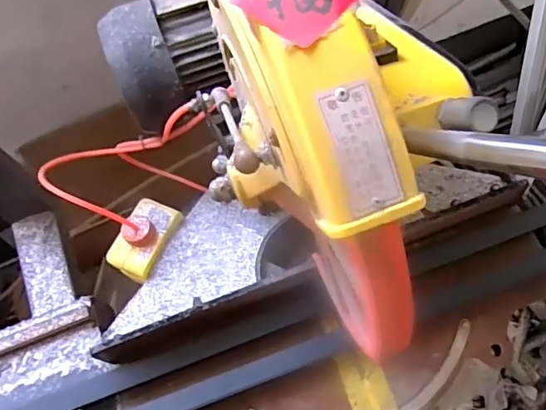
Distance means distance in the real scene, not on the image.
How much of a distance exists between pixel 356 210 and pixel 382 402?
16.94 inches

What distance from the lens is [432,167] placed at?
71.5 centimetres

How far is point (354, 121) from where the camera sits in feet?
0.783

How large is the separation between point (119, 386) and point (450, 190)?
19.34 inches

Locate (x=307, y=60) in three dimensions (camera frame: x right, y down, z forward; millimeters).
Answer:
(18, -66, 244)

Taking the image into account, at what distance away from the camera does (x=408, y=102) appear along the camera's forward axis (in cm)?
37.8

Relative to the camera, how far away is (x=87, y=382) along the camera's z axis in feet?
2.095

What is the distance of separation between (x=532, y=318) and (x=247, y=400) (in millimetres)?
932

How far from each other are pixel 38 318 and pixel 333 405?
0.392 metres

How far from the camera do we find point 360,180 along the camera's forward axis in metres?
0.240

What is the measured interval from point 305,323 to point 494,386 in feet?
2.569

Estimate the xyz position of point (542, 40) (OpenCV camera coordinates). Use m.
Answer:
(0.378, -0.228, 0.697)

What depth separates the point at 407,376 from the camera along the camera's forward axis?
2.021ft

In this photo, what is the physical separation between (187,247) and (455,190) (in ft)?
1.208

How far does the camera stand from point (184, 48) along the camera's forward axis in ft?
1.909

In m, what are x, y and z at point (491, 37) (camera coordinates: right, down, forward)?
(0.599, -0.452, 1.370)

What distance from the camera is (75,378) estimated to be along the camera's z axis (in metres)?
0.664

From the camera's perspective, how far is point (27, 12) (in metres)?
0.840
